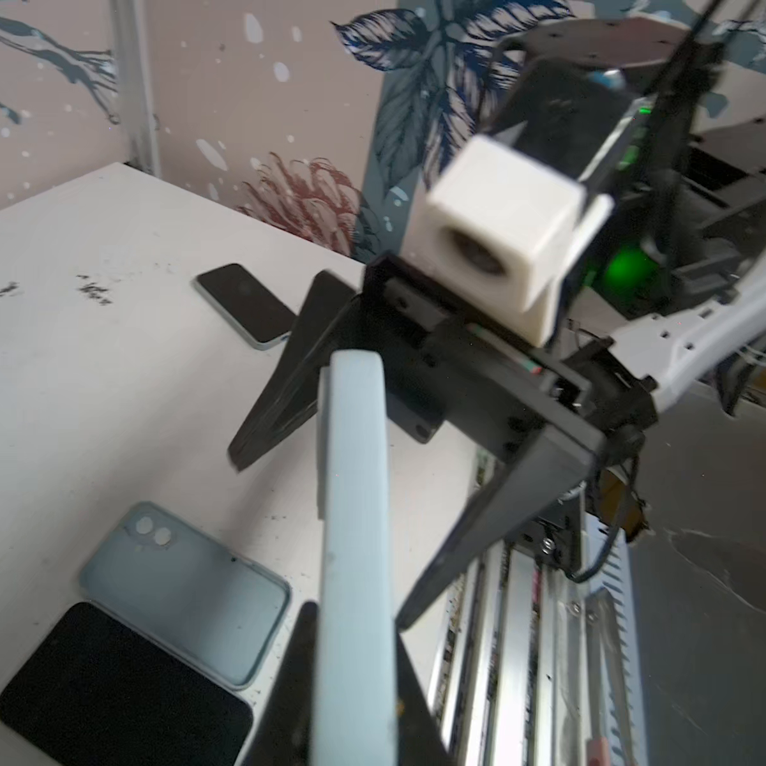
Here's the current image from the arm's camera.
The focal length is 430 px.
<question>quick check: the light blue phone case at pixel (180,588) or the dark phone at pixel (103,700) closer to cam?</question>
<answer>dark phone</answer>
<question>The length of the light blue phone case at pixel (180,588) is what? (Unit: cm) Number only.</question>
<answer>15.0</answer>
